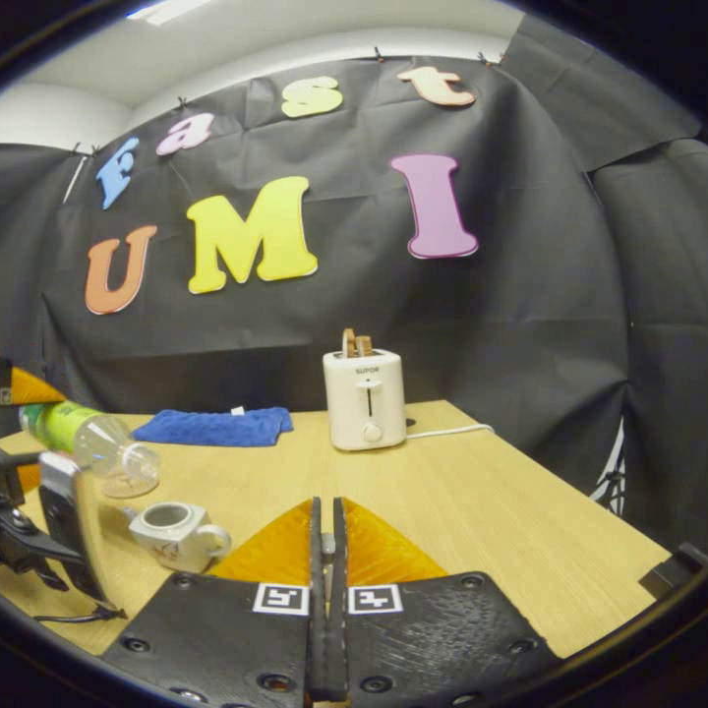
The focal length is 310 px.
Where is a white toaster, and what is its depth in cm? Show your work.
Position in the image: (364, 398)
Edges: (328, 402), (403, 395)
Span in pixels = √((403 − 328)² + (402 − 395)²) = 75 px
True span ≈ 12.0 cm
Distance = focal length × true span / span in pixels = 310 × 12.0 / 75 = 49.6 cm
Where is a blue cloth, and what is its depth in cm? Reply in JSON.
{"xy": [215, 426], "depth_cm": 62.5}
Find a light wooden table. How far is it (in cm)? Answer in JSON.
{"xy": [486, 521], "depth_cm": 24.1}
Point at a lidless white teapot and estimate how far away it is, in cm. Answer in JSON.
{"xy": [179, 533], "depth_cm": 18.2}
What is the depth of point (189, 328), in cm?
76.1
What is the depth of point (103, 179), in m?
0.830
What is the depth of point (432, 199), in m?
0.597
